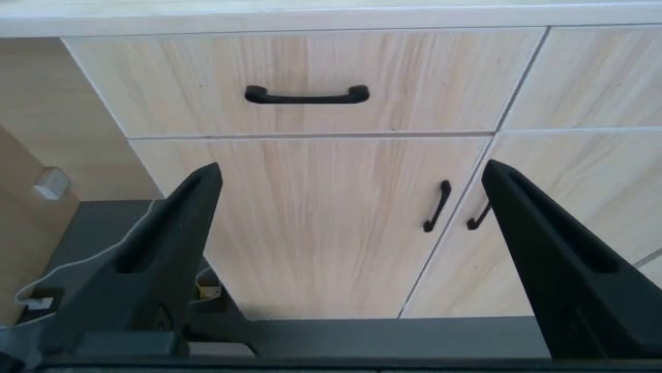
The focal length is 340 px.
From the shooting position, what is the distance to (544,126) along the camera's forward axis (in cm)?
45.0

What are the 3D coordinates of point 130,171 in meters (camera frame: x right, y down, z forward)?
(-0.695, -0.051, 1.177)

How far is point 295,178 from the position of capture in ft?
1.68

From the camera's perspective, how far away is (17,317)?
1096 mm

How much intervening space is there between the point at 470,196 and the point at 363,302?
51.8 centimetres

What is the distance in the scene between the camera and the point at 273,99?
36.3 centimetres

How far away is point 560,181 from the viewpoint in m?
0.55

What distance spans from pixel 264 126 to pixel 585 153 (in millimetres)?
464

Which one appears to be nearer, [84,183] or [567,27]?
[567,27]

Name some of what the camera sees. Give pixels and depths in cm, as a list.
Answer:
- black handle [308, 97]: 36.5 cm

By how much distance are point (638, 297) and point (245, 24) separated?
0.32m

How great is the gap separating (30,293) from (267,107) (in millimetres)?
1257

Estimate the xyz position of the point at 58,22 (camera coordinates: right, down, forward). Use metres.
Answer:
(-0.240, -0.145, 0.298)

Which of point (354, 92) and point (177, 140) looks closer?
point (354, 92)

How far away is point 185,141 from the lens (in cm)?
43.1

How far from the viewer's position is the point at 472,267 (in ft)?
2.53

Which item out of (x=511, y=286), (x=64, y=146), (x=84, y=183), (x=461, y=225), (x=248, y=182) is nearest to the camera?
(x=248, y=182)

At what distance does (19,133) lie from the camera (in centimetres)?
102.4
